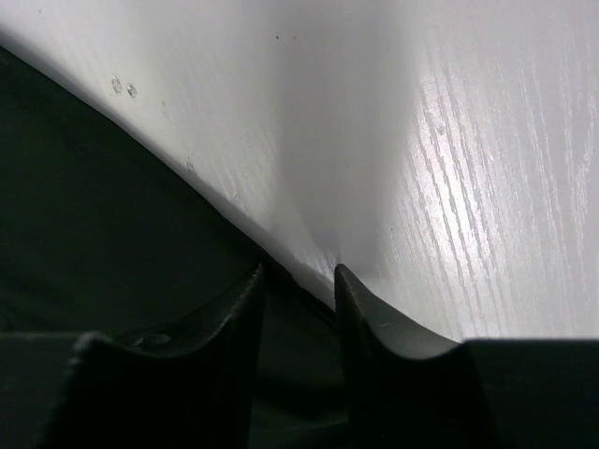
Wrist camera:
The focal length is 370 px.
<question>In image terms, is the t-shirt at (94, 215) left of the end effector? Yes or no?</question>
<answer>yes</answer>
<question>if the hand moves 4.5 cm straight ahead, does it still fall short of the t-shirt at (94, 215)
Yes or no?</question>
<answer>no</answer>
